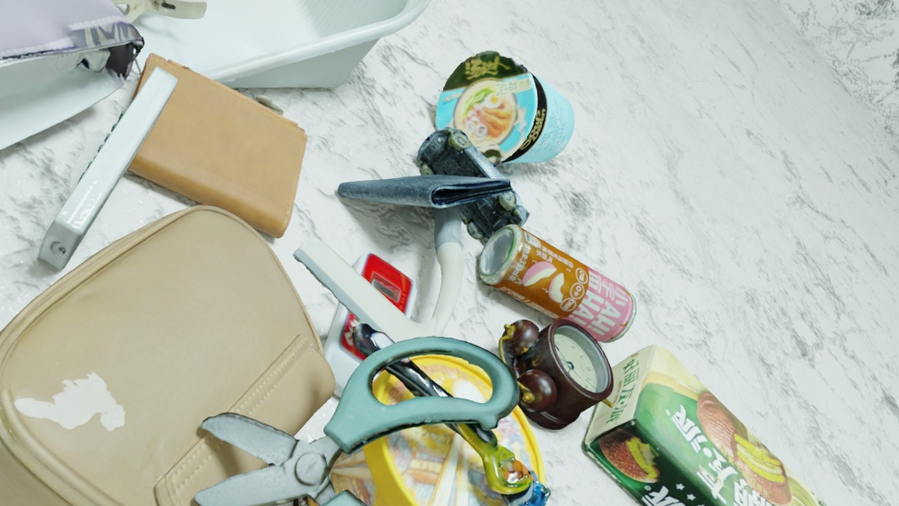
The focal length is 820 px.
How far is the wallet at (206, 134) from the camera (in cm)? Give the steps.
Endpoints: (134, 92), (301, 168)
True size ~ 13.4 cm
Size in the image = sqrt((301 - 134)**2 + (168 - 92)**2) = 183 px
Distance = focal length * true size / size in the image = 820 * 13.4 / 183 = 60.0 cm
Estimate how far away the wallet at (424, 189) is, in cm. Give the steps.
Endpoints: (337, 191), (510, 191)
True size ~ 14.5 cm
Size in the image = 510 - 337 = 173 px
Distance = focal length * true size / size in the image = 820 * 14.5 / 173 = 68.7 cm
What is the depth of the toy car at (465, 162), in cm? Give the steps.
Endpoints: (430, 134), (504, 226)
True size ~ 10.9 cm
Size in the image = sqrt((504 - 430)**2 + (226 - 134)**2) = 118 px
Distance = focal length * true size / size in the image = 820 * 10.9 / 118 = 75.7 cm
